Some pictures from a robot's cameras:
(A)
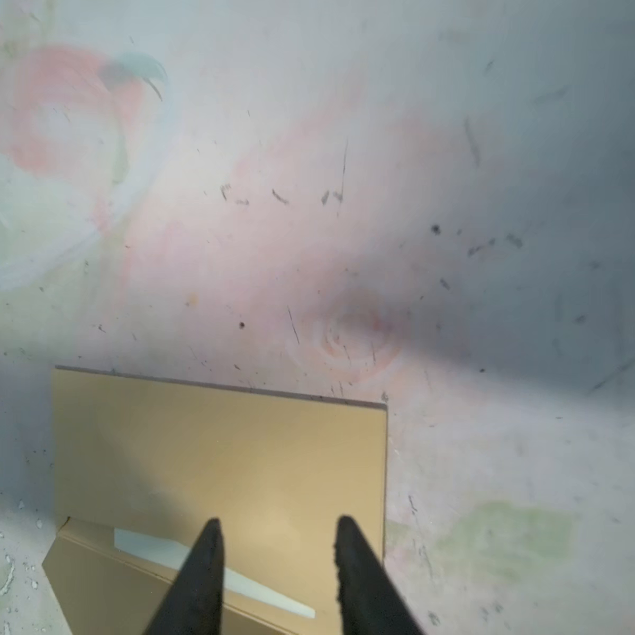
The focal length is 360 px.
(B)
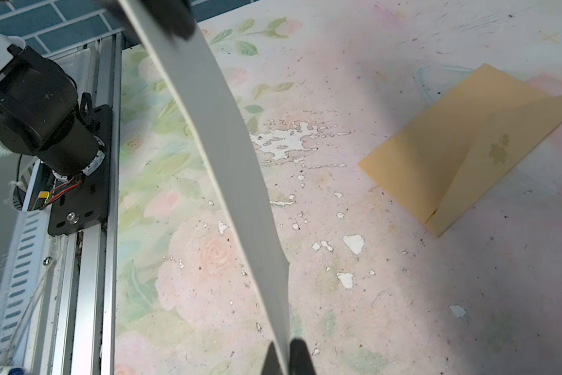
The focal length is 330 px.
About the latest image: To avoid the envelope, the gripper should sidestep left.
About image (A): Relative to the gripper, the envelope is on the left.
